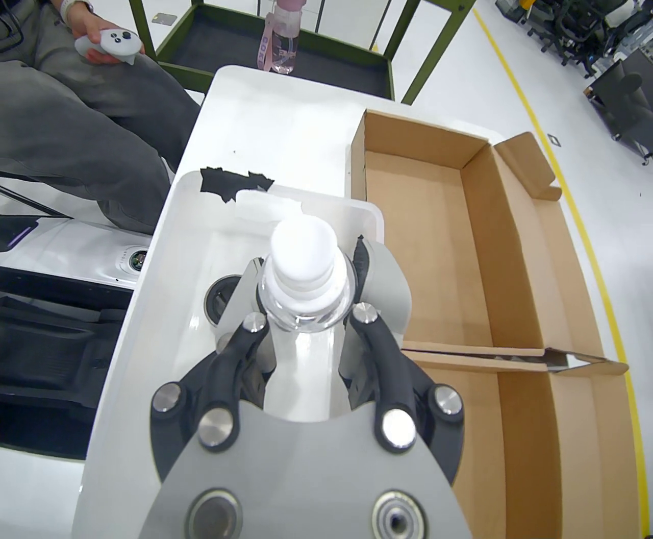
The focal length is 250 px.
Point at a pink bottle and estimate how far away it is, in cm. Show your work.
Location: (279, 37)
Endpoints: (263, 31), (298, 38)
Apparent size = sqrt((298 - 263)**2 + (38 - 31)**2) = 36 px
True size ~ 9.6 cm
Depth = focal length * true size / apparent size = 250 * 9.6 / 36 = 66.7 cm
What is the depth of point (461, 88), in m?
1.673
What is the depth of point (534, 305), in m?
0.276
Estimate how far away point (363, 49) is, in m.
0.786
